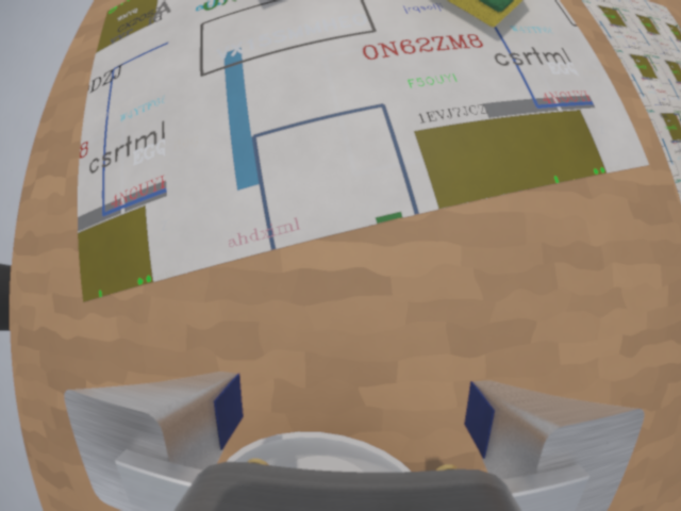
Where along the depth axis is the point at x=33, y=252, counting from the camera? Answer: 22.8 centimetres
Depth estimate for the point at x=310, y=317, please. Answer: 20.5 centimetres
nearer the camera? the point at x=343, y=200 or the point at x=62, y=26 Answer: the point at x=343, y=200
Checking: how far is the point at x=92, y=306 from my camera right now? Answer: 21.7 centimetres
